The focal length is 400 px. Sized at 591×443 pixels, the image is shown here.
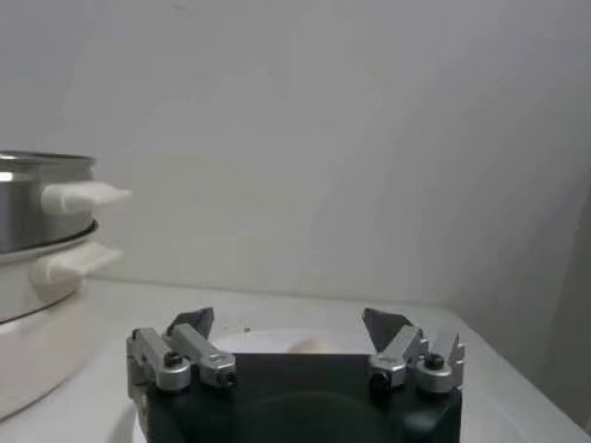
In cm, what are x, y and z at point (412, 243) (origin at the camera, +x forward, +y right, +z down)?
(65.0, 18.7, 3.6)

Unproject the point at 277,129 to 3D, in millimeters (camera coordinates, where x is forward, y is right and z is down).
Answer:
(643, -31, -150)

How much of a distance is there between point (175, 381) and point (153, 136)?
0.585 m

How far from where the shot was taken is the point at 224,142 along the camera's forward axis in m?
0.651

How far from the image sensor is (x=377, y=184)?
0.638 metres

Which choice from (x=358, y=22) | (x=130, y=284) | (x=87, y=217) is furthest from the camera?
(x=130, y=284)

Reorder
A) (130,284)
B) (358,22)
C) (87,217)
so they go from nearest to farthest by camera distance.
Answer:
1. (87,217)
2. (358,22)
3. (130,284)

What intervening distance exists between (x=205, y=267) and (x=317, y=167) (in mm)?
254

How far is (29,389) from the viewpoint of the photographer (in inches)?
12.78

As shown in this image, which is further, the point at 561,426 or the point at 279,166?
the point at 279,166

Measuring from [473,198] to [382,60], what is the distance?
25.6cm

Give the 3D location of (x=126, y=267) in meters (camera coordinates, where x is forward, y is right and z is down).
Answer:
(0.676, -0.298, 0.082)

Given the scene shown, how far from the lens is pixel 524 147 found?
623 mm

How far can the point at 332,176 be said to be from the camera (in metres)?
0.638

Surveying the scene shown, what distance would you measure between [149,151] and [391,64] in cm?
41.3

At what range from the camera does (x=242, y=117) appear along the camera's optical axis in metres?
0.645

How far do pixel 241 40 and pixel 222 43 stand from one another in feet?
0.104

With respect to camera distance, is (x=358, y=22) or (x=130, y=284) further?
(x=130, y=284)

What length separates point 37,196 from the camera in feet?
0.982

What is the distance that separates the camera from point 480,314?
2.191ft

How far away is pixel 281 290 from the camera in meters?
0.671

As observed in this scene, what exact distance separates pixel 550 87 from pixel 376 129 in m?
0.262
